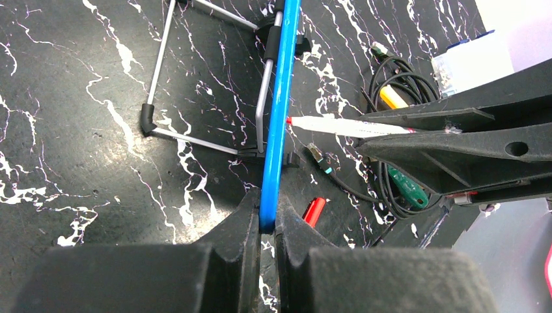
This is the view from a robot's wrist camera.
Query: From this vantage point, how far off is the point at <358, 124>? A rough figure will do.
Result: Approximately 7 in
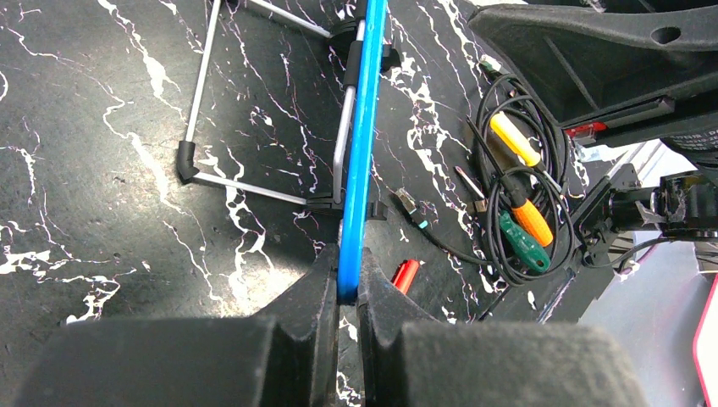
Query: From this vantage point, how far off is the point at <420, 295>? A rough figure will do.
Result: Approximately 14 in
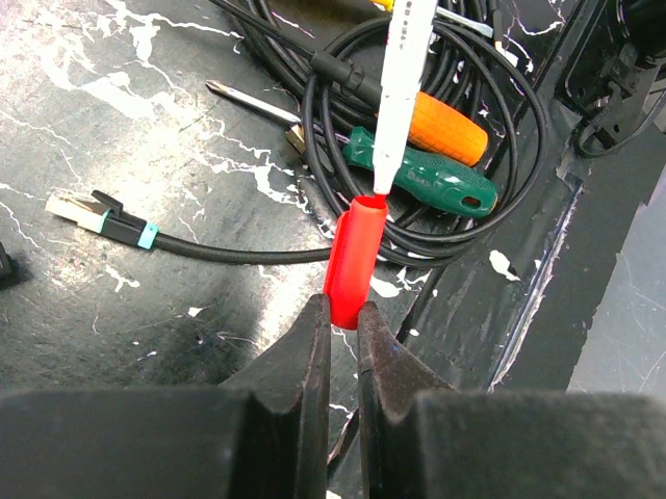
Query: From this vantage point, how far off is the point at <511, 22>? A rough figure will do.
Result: Approximately 12 in
